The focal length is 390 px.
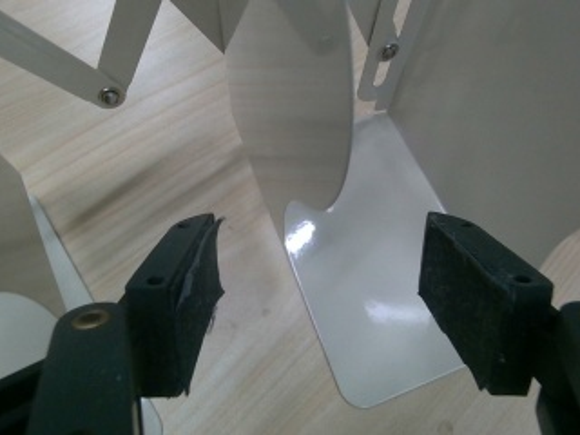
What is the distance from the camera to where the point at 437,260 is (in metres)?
0.09

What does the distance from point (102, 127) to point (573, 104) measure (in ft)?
0.70

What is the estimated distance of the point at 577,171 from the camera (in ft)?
0.43

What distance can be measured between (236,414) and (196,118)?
152mm

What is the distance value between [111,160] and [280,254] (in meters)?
0.10

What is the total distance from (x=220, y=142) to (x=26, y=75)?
0.13 meters

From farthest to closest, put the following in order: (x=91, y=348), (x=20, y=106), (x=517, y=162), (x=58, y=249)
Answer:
(x=20, y=106), (x=58, y=249), (x=517, y=162), (x=91, y=348)

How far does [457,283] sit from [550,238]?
86 mm

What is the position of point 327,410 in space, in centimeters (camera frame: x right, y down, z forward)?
(1.5, 7.8, 15.8)

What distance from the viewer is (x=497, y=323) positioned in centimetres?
7.2

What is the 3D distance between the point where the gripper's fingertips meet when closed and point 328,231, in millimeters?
81

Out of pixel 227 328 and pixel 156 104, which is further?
pixel 156 104

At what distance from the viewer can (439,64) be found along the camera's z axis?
178 mm

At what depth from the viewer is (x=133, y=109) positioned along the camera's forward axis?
22.0 cm

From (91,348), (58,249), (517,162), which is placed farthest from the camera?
(58,249)

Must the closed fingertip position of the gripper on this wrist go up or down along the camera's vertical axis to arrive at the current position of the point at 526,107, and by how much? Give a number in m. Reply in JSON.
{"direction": "up", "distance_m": 0.047}

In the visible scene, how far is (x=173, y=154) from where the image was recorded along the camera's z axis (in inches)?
8.17

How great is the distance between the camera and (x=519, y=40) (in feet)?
0.45

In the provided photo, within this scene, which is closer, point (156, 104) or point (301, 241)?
point (301, 241)

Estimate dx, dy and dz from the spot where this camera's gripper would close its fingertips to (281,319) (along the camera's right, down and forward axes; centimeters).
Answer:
(-1.1, 3.8, 5.9)

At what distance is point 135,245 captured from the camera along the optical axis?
0.18 meters

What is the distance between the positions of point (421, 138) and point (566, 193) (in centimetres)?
8.2

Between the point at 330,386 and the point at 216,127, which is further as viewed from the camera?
the point at 216,127

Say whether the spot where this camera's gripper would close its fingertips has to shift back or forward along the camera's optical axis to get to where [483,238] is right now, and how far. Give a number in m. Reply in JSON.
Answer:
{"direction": "back", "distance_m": 0.027}

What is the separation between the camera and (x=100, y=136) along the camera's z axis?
0.21m

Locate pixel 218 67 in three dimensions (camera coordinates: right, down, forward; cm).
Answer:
(-4.4, -9.1, 23.9)

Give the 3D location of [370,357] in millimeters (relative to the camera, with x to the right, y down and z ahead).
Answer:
(34, 60, 169)
